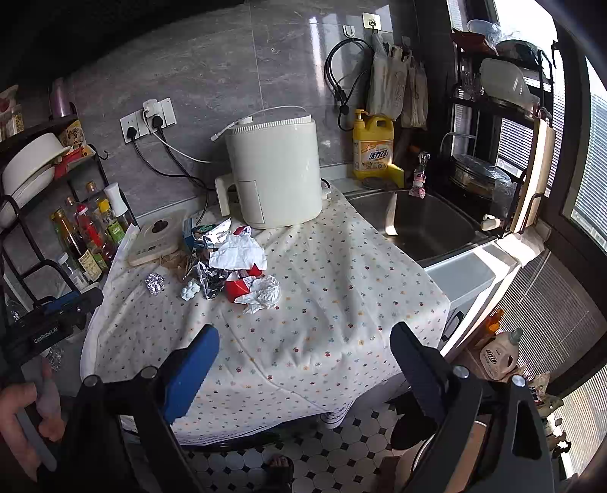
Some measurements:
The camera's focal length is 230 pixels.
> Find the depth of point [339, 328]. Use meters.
0.332 meters.
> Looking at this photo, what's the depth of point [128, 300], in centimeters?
41.1 centimeters.
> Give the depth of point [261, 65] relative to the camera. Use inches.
18.9 inches.
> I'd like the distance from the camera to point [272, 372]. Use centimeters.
29.6 centimeters.
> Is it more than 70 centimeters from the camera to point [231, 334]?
No.
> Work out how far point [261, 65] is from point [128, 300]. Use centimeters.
70.5 centimeters.
